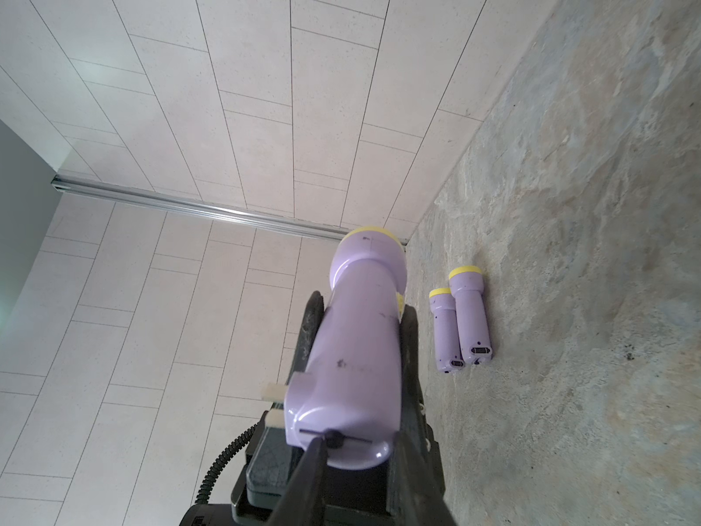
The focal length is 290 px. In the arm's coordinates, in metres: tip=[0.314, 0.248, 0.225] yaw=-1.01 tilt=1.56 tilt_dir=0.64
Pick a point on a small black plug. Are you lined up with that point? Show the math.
Small black plug: at (334, 438)
Spot straight below the gripper: (358, 447)
Offset right in the image ≈ 0.001 m
Offset up in the image ≈ 0.002 m
Image right, in the arm's axes = (cos(yaw), sin(yaw)) = (cos(-1.01), sin(-1.01)) = (0.532, -0.847)
Image up, in the arm's axes = (-sin(yaw), cos(yaw)) = (0.847, 0.532)
Move = offset right × image right + offset up × image up = 0.001 × (0.532, -0.847) + 0.002 × (0.847, 0.532) = (0.002, 0.000) m
Goal = tip + move = (0.314, 0.248) + (0.002, 0.000) = (0.316, 0.248) m
Distance to move = √(0.002² + 0.000²) = 0.002 m
Lined up (within 0.02 m)? 0.002 < 0.02, so yes
